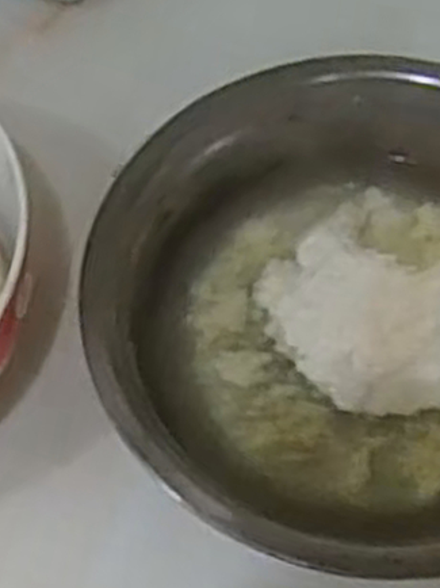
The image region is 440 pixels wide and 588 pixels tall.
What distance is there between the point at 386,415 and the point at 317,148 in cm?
12.6

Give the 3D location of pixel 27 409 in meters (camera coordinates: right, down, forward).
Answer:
(-0.084, 0.051, 0.468)

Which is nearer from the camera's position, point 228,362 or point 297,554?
point 297,554

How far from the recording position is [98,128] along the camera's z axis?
21.66 inches

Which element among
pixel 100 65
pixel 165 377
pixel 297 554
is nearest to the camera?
pixel 297 554

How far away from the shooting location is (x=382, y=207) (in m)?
0.497

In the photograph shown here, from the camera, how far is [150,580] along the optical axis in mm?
427

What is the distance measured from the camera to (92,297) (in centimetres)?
42.4

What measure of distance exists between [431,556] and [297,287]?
0.134m

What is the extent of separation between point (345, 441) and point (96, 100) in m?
0.225

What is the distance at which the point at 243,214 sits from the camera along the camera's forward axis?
19.15 inches

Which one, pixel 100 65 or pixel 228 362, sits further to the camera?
pixel 100 65

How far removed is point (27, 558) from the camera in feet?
1.434

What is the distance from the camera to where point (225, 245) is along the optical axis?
1.592ft

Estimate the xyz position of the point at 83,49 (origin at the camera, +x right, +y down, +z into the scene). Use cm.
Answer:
(-7.2, -12.9, 56.4)

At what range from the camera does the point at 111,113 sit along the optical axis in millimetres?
555

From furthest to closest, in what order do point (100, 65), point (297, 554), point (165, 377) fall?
point (100, 65), point (165, 377), point (297, 554)

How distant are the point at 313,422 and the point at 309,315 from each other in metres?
0.045

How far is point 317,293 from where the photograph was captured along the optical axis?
18.08 inches

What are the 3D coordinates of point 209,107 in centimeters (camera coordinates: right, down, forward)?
(-0.5, -8.1, 46.8)

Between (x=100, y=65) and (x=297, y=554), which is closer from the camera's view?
(x=297, y=554)

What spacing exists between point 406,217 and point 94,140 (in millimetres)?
163

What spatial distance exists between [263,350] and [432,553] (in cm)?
12.5
